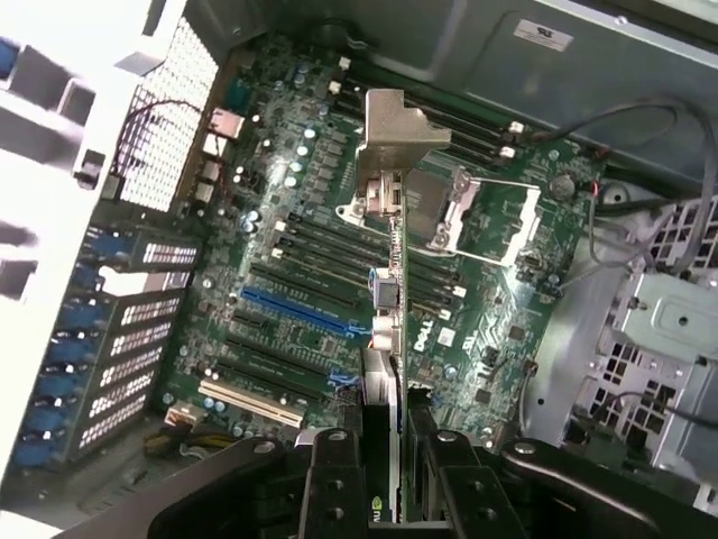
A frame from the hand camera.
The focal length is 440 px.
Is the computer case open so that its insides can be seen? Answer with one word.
Yes
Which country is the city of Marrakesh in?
Morocco
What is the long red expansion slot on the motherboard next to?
The long colored slot is blue, not red; it sits among black slots.
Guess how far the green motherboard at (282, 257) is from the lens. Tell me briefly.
About 13.1 inches from the camera.
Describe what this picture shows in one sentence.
A black gripper holds a circuit card with a metal bracket above the open case of a desktop computer, with its green motherboard visible below.
